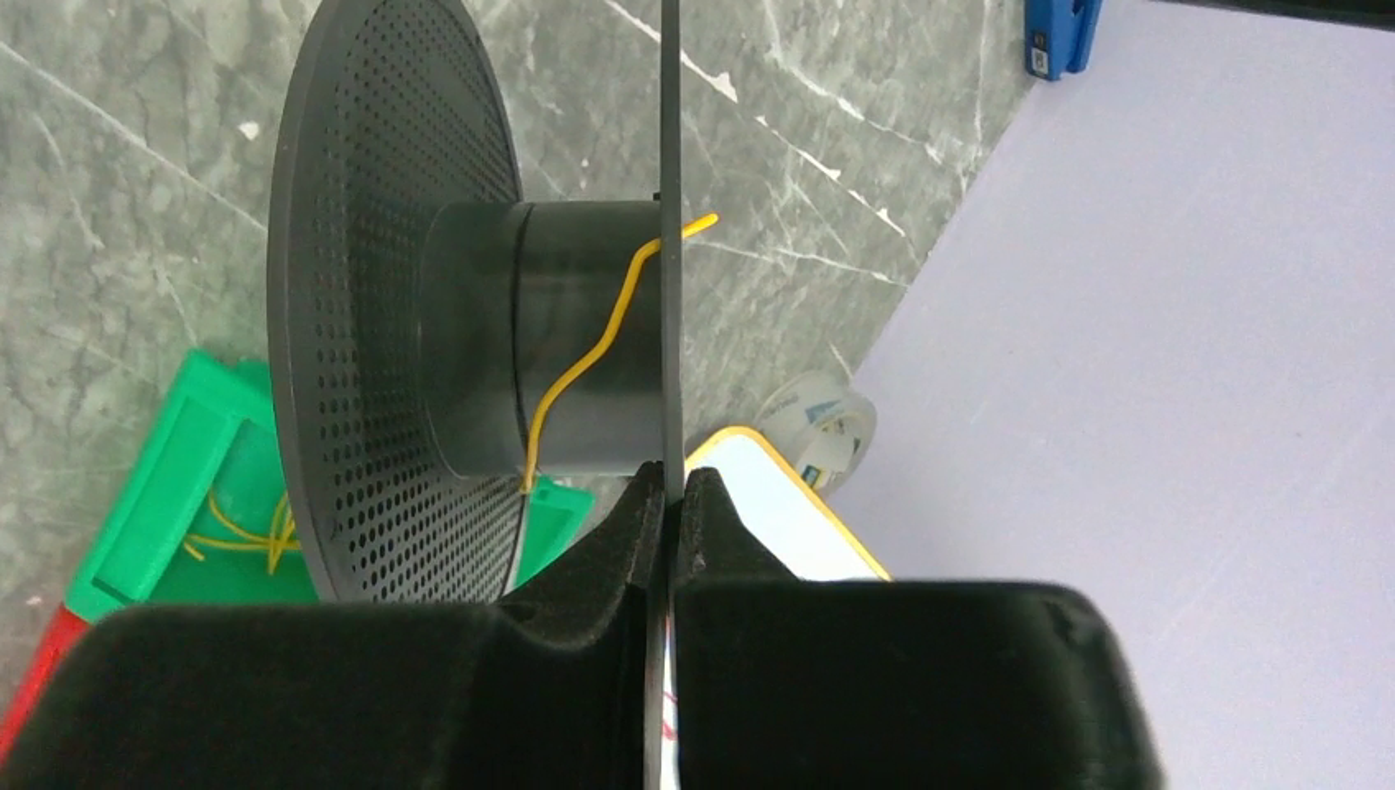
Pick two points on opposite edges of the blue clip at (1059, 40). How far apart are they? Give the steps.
True size ≈ 5.0 cm
Edges: (1025, 40), (1091, 40)
Apparent size = 1091 - 1025 = 66 px
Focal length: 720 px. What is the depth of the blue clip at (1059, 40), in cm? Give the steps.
Depth = focal length * true size / apparent size = 720 * 5.0 / 66 = 54.5 cm
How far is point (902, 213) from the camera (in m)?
0.552
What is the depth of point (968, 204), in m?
0.597
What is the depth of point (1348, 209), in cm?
45.1
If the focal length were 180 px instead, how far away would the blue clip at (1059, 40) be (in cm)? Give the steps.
Depth = focal length * true size / apparent size = 180 * 5.0 / 66 = 13.6 cm
